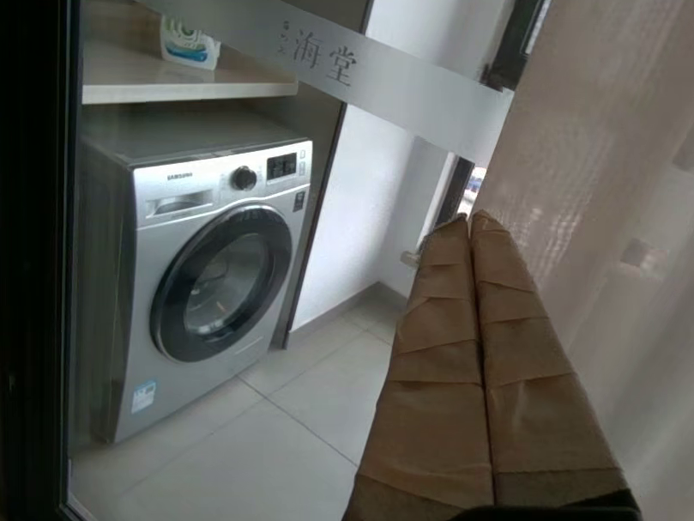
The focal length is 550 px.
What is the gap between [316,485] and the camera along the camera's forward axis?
1.457m

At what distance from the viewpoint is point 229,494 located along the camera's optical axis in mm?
1402

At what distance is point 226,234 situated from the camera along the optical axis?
132.9 cm

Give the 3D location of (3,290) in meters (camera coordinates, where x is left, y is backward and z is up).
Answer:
(0.563, -1.007, -0.051)

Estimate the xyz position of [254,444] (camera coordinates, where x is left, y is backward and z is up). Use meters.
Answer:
(0.240, -1.533, -0.494)

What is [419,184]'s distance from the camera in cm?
198.1

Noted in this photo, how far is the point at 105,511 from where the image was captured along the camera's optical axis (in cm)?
132.8

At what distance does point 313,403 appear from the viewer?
168.6 cm

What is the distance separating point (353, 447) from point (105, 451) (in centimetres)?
61.8

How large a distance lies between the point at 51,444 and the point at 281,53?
92.9 cm

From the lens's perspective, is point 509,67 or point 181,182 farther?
point 509,67

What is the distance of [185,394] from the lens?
5.082 feet

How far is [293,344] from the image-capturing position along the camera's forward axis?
6.161ft

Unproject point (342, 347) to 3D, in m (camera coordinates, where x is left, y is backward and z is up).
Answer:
(0.006, -1.909, -0.299)

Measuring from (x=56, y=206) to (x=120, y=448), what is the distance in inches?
30.95

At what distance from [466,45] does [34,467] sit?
5.285 ft

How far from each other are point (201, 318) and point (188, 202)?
12.53 inches

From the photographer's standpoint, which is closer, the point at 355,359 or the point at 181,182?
the point at 181,182

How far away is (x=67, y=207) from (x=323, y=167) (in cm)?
75.3

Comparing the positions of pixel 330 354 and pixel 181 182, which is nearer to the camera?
pixel 181 182

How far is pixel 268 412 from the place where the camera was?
1630mm
